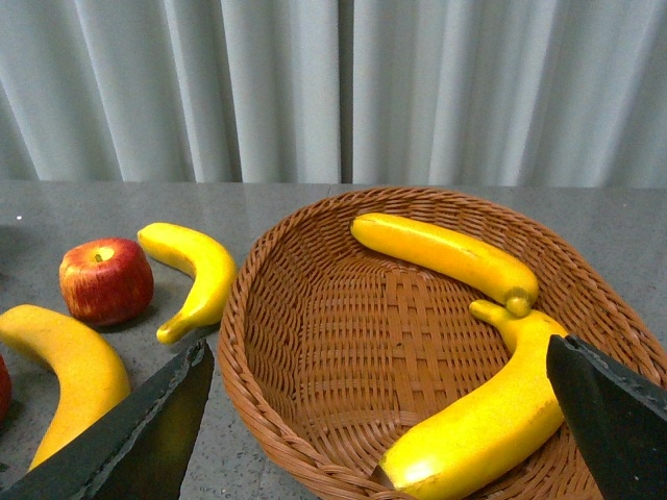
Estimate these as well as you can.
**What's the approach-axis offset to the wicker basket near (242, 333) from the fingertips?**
About 11.1 cm, forward only.

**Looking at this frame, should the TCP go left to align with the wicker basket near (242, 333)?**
Yes

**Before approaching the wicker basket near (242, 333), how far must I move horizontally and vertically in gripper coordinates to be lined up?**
The gripper should go 6.2 cm to the left and 9.2 cm down.

